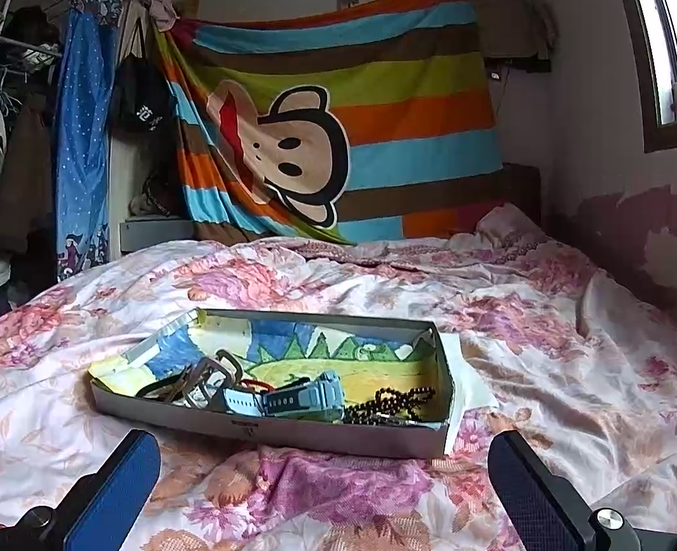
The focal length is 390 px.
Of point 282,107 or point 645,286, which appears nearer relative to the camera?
point 645,286

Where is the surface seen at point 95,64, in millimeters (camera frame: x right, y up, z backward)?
(-889, 830, -1106)

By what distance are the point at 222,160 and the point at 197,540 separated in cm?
158.0

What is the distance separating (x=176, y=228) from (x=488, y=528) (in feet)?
4.91

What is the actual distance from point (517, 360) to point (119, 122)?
160.0 cm

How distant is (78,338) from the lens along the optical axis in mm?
452

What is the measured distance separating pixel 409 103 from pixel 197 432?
175.2 centimetres

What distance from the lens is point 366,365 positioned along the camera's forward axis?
45.2 cm

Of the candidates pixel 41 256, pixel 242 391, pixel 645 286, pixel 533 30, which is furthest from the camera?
pixel 533 30

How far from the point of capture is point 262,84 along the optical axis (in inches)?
63.79

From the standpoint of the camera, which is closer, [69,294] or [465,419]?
[465,419]

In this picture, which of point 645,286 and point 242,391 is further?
point 645,286

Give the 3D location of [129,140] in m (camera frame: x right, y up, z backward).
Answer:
(-0.912, 0.627, -1.490)

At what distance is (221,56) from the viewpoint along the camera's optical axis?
159.0 centimetres

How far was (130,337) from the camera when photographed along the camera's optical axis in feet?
1.47

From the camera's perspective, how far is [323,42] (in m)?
1.63

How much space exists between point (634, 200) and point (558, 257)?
13.92 inches

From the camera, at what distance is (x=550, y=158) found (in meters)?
1.74

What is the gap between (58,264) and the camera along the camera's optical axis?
1071 millimetres

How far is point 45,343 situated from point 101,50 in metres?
1.32

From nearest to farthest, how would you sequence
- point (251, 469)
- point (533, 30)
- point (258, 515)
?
point (258, 515) → point (251, 469) → point (533, 30)

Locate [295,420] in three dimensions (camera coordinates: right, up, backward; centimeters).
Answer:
(-3.6, -12.1, -31.1)

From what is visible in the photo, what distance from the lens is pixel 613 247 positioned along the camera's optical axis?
1146mm
